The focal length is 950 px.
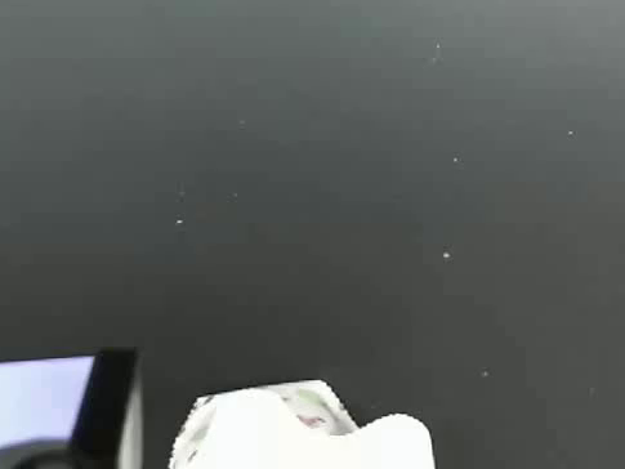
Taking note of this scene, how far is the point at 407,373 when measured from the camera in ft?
1.450

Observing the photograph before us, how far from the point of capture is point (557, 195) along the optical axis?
43.3cm

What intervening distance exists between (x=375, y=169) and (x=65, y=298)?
15.2 centimetres

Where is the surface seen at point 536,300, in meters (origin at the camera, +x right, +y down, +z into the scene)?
(0.101, 0.031, 0.441)

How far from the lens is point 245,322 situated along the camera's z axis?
432 mm

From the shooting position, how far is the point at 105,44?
1.330ft

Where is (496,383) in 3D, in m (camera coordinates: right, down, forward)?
(0.085, 0.069, 0.446)

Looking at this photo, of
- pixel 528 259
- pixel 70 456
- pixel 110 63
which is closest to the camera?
pixel 70 456

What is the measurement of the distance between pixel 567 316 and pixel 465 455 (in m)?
0.080

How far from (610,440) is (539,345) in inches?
2.31

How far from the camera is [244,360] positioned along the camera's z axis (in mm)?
436

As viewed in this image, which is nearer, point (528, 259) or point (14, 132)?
point (14, 132)

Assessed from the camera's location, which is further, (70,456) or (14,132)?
(14,132)

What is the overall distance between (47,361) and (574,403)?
0.246m

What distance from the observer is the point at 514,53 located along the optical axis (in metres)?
0.421

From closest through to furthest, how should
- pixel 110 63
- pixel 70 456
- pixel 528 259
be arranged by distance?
pixel 70 456
pixel 110 63
pixel 528 259

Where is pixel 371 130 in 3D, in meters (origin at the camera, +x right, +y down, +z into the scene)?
(0.025, -0.045, 0.421)

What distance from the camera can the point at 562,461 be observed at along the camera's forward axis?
45.6cm

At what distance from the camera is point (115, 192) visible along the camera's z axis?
0.417 metres

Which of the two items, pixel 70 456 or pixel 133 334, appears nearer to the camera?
pixel 70 456

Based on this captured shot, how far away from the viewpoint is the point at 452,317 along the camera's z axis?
43.9cm

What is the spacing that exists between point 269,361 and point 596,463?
162mm
